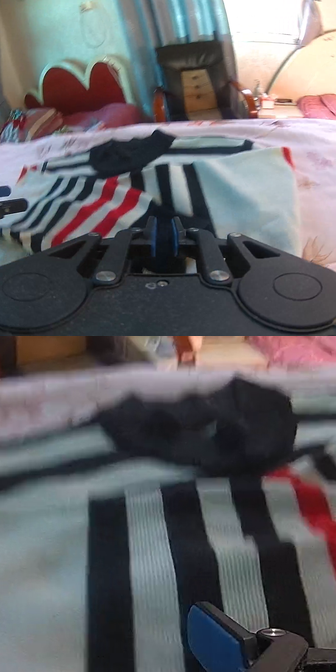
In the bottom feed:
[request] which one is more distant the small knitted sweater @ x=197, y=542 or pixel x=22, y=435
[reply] pixel x=22, y=435
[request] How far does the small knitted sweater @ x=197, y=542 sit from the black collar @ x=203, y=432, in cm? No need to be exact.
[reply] 11 centimetres
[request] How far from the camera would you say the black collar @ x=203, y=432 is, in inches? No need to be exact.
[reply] 12 inches
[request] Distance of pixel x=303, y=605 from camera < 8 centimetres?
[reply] no
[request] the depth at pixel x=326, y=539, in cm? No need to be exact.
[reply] 22 centimetres
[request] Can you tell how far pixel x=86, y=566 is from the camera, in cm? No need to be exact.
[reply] 19 centimetres
